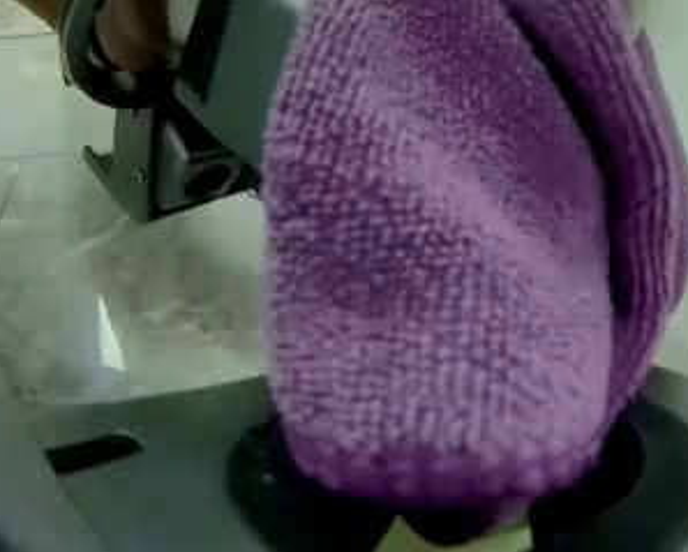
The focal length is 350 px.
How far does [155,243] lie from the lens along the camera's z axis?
0.298 metres

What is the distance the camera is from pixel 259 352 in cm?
23.9

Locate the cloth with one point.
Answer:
(462, 218)

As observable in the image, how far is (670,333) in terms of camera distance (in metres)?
0.260

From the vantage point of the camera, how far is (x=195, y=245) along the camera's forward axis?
30.1 cm

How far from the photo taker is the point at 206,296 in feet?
0.872

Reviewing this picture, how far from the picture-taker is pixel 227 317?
0.839 feet

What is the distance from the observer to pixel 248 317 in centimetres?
25.8

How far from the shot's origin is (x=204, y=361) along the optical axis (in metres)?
0.230
